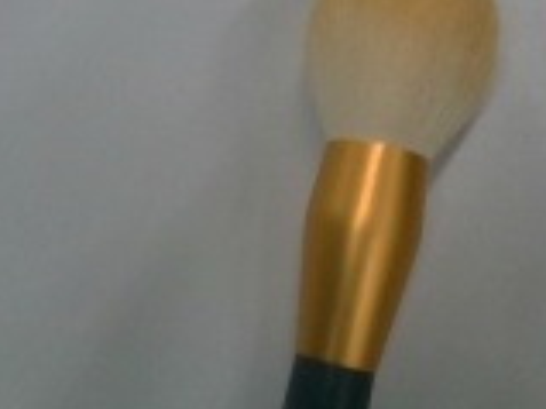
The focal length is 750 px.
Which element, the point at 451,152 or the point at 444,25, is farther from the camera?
the point at 451,152

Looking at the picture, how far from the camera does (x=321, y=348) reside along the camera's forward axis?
0.508 ft

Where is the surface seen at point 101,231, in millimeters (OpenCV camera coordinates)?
(-42, 7, 177)

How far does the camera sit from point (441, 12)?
151 mm

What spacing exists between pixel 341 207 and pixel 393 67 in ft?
0.10

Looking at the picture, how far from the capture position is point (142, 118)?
18.2cm

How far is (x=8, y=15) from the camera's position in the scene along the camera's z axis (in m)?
0.18

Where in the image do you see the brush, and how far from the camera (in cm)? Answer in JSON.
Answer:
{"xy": [369, 238], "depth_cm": 15.3}

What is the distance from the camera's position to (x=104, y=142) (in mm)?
181

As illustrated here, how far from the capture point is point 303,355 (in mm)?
156

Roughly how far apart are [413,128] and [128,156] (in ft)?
0.23

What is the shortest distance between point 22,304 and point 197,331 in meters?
0.04

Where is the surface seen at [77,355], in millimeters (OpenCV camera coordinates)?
(-46, 35, 172)

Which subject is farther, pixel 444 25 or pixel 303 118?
pixel 303 118

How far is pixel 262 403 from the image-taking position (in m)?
0.17

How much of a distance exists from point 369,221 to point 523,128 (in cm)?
5.7

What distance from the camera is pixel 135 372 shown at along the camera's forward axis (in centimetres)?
17.2
